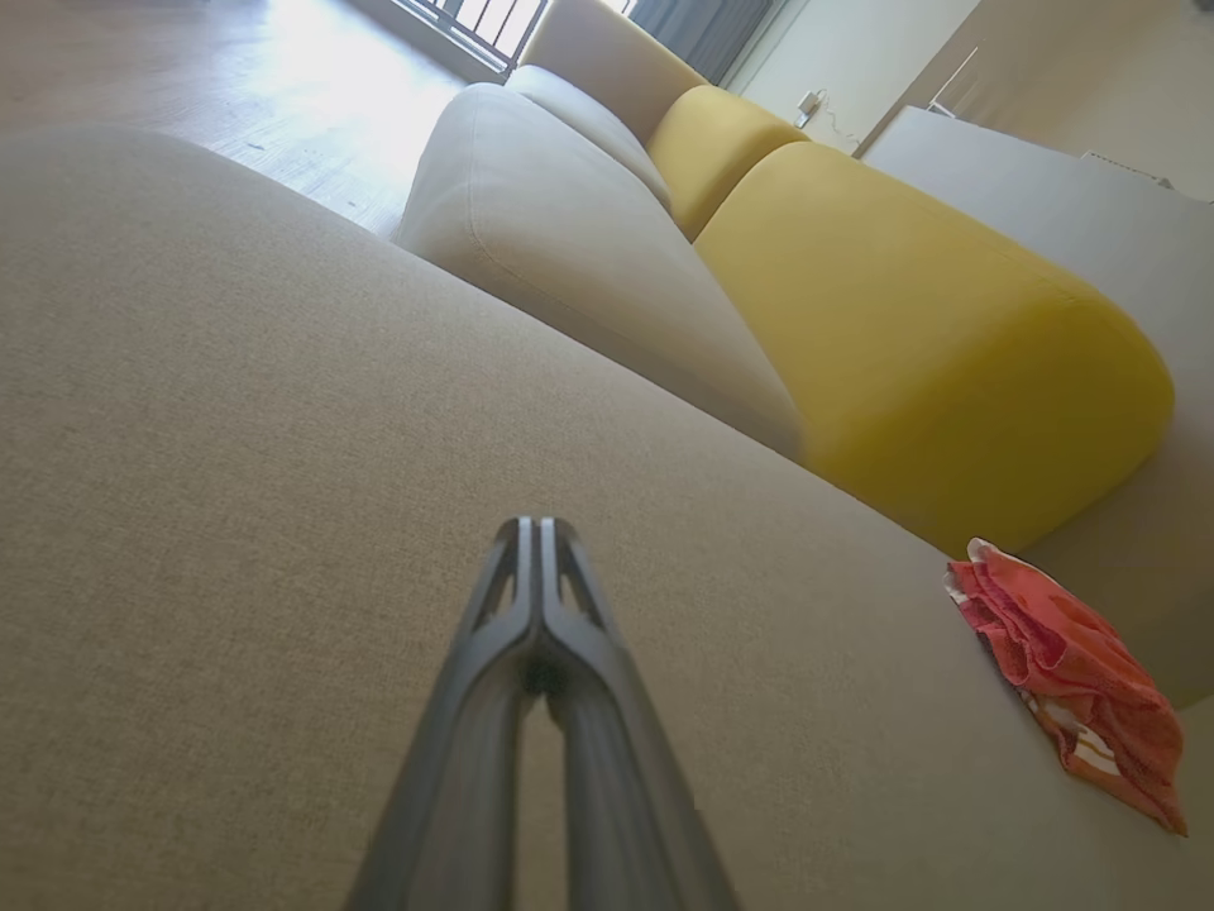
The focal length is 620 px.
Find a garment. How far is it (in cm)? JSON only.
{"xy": [1078, 669], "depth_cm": 43.1}
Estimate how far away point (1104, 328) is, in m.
0.696
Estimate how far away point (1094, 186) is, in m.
1.075
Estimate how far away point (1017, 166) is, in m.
1.252
